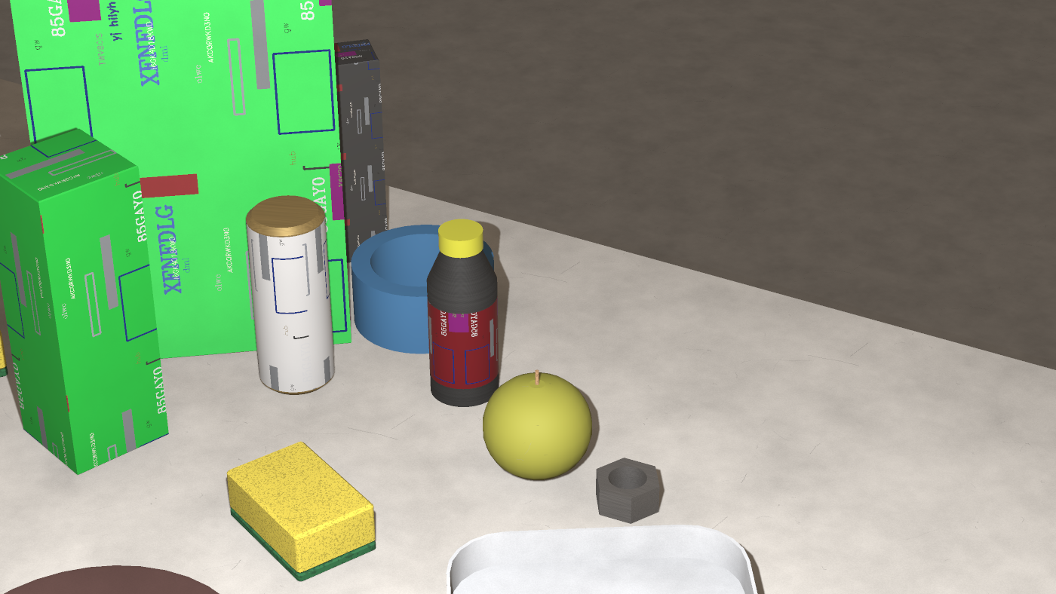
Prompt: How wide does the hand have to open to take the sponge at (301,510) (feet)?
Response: 0.2

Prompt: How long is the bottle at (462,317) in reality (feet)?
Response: 0.4

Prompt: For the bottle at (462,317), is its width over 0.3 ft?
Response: nope

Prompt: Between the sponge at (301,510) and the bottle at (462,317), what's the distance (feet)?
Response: 0.6

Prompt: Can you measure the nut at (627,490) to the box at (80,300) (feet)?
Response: 1.2

